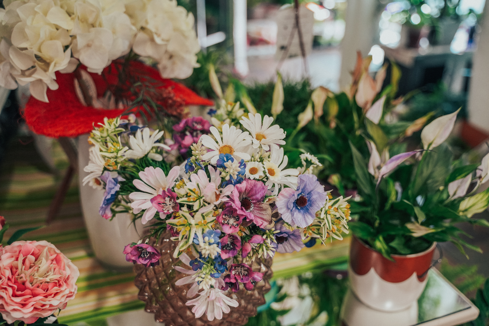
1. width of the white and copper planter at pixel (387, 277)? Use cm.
Best guess: 12.2 cm.
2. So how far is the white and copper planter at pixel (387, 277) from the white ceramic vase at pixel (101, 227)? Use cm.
roughly 45.8 cm
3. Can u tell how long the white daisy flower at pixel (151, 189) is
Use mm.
Estimated 76 mm.
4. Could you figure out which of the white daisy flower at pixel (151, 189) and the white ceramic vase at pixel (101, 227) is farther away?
The white ceramic vase sits farther back.
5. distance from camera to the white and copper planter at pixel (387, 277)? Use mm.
733 mm.
